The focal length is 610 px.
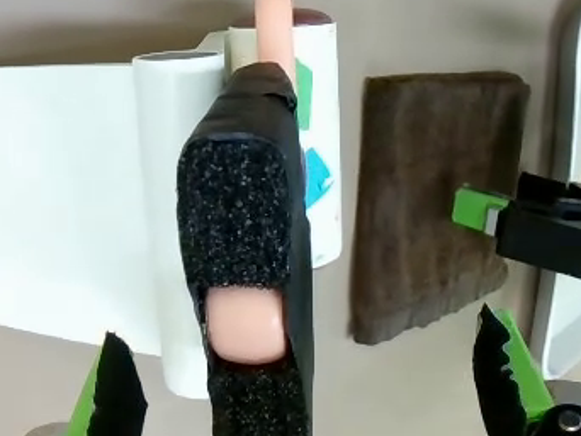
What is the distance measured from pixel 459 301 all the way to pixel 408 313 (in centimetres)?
6.0

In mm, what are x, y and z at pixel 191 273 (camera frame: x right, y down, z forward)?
(-18, 10, 112)

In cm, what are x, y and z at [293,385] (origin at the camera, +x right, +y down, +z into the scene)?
(0.1, 3.4, 12.2)

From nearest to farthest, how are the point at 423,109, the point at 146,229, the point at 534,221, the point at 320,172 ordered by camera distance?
the point at 146,229 → the point at 320,172 → the point at 534,221 → the point at 423,109

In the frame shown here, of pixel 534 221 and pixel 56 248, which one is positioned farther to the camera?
pixel 534 221

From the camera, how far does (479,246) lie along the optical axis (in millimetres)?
435

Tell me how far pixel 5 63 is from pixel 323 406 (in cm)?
28.3

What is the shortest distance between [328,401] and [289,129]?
0.299 meters

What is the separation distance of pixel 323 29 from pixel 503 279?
0.322 meters

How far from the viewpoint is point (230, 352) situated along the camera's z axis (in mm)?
119

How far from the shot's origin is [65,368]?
0.857 ft

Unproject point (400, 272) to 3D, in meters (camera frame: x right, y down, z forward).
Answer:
(0.069, 0.035, 0.381)

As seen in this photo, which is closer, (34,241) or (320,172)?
(34,241)

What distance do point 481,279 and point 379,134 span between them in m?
0.170

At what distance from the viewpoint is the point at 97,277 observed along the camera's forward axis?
0.202m

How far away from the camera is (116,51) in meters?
0.237

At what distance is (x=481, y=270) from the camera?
0.445 meters

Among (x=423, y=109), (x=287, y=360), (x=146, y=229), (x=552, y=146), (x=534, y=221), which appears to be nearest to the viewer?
(x=287, y=360)

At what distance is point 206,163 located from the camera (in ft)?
0.340

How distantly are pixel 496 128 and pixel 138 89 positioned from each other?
31.3 centimetres

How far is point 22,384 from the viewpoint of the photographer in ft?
0.817

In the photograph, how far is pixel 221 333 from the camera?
0.385ft

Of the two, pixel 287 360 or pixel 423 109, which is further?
pixel 423 109
